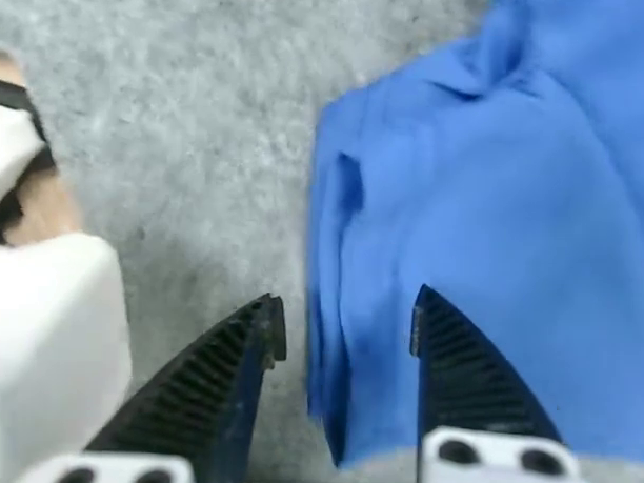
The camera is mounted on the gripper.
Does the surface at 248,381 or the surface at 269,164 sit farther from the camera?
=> the surface at 269,164
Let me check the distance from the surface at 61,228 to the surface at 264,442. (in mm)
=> 99 millimeters
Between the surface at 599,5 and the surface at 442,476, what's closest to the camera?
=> the surface at 442,476
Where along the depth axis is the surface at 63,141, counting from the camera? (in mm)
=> 120 millimeters
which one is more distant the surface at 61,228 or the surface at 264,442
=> the surface at 264,442
